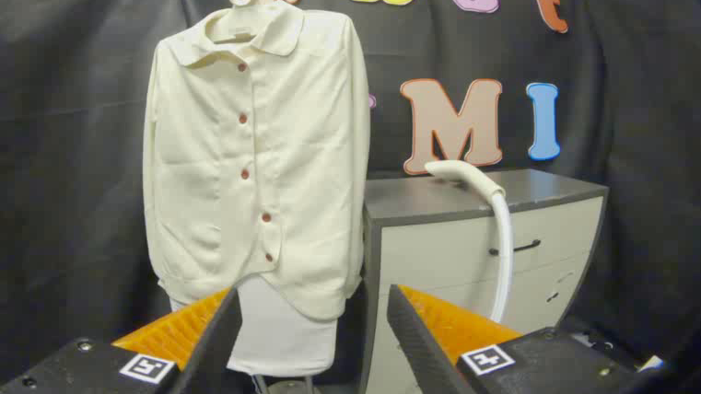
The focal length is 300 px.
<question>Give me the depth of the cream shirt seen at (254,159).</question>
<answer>46.4 cm</answer>
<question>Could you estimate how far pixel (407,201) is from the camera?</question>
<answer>54.5 cm</answer>
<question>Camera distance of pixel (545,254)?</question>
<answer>52.2 cm</answer>
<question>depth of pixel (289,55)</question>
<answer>44.3 cm</answer>
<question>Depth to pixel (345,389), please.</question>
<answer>79.2 cm</answer>
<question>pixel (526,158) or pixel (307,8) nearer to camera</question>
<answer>Pixel (307,8)</answer>
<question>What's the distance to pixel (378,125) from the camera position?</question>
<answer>84.5 cm</answer>
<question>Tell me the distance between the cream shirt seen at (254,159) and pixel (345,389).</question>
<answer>87.4 cm</answer>
